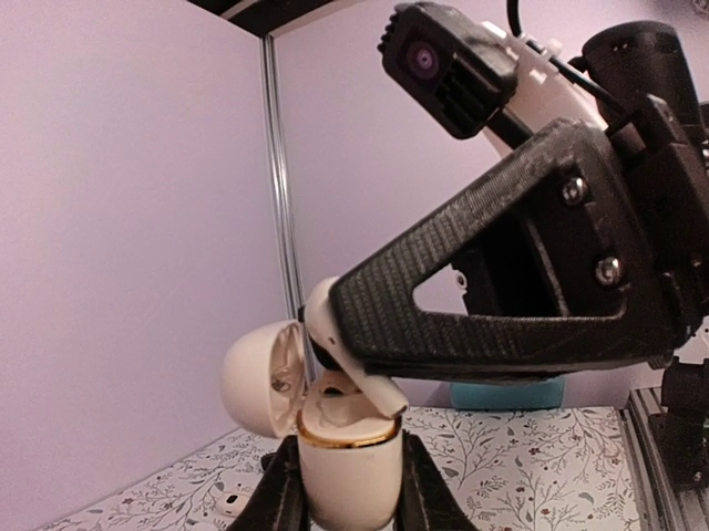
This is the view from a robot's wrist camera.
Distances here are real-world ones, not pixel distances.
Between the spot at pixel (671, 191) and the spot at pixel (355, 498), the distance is 10 cm.
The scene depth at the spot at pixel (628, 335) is 7 cm.
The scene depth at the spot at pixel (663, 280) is 7 cm.
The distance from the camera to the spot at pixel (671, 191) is 7 cm.
